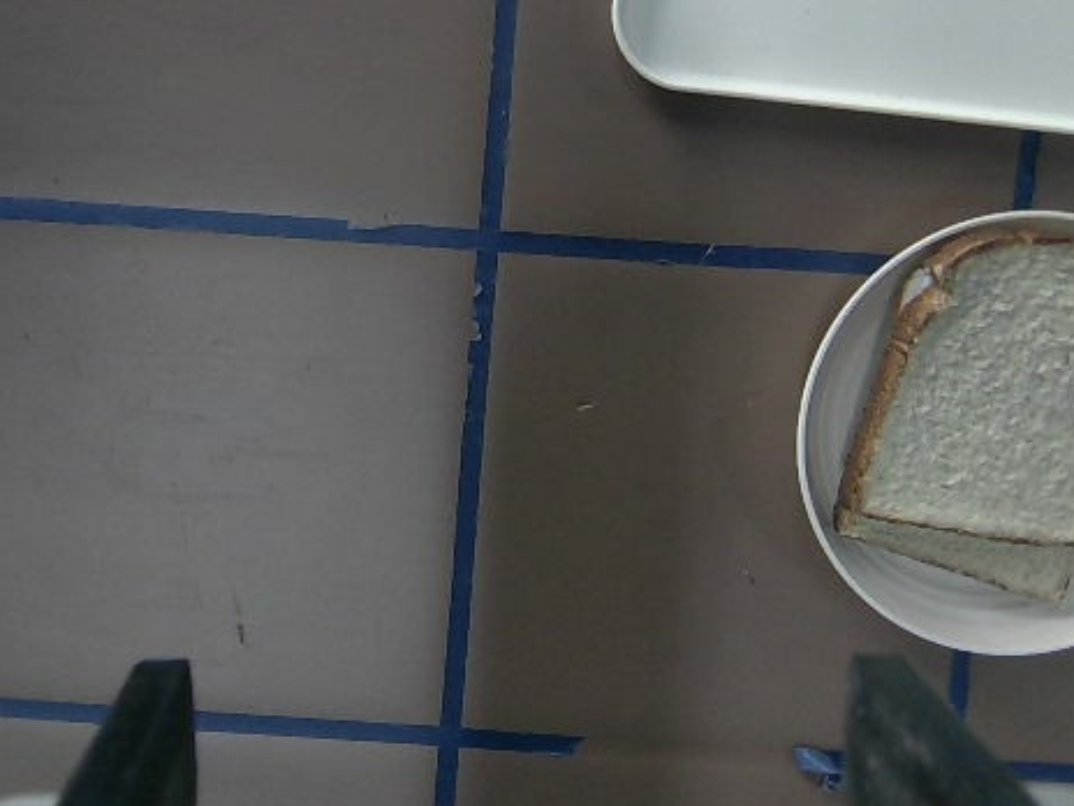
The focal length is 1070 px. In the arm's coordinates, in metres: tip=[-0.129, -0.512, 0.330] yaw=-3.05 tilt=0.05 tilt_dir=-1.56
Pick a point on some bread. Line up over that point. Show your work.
Bread: at (1014, 371)
Where the gripper would land: (457, 380)
Offset right in the image ≈ 0.231 m
Offset up in the image ≈ 0.005 m
Image right, in the arm's axes = (cos(yaw), sin(yaw)) = (cos(-3.05), sin(-3.05)) = (-0.996, -0.091)
Image up, in the arm's axes = (-sin(yaw), cos(yaw)) = (0.091, -0.996)
Move = offset right · image right + offset up · image up = 0.231 · (-0.996, -0.091) + 0.005 · (0.091, -0.996) = (-0.230, -0.026) m
New position = tip + move = (-0.129, -0.512) + (-0.230, -0.026) = (-0.359, -0.538) m
Distance to move = √((-0.230)² + (-0.026)²) = 0.231 m
Lined up to begin with (within 0.02 m)? 0.231 ≥ 0.02, so no
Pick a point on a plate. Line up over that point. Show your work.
Plate: at (933, 603)
Where the gripper would land: (457, 380)
Offset right in the image ≈ 0.215 m
Offset up in the image ≈ -0.106 m
Image right, in the arm's axes = (cos(yaw), sin(yaw)) = (cos(-3.05), sin(-3.05)) = (-0.996, -0.091)
Image up, in the arm's axes = (-sin(yaw), cos(yaw)) = (0.091, -0.996)
Move = offset right · image right + offset up · image up = 0.215 · (-0.996, -0.091) + (-0.106) · (0.091, -0.996) = (-0.224, 0.086) m
New position = tip + move = (-0.129, -0.512) + (-0.224, 0.086) = (-0.353, -0.426) m
Distance to move = √((-0.224)² + 0.086²) = 0.240 m
Lined up to begin with (within 0.02 m)? 0.240 ≥ 0.02, so no
